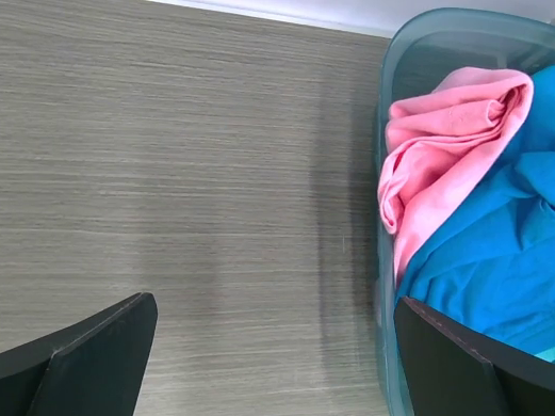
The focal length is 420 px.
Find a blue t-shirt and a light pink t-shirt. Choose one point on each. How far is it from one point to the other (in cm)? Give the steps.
Blue t-shirt: at (518, 228), depth ~ 27.5 cm
Light pink t-shirt: at (438, 144), depth ~ 26.3 cm
Gap in the image plane ~ 7.8 cm
Depth gap = 27.5 - 26.3 = 1.2 cm
Straight-line distance = sqrt(gap in the image plane**2 + depth gap**2) = sqrt(7.8**2 + 1.2**2) = 7.9 cm
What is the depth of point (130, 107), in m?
0.334
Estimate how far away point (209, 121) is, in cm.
34.8
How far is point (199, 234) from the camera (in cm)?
33.4
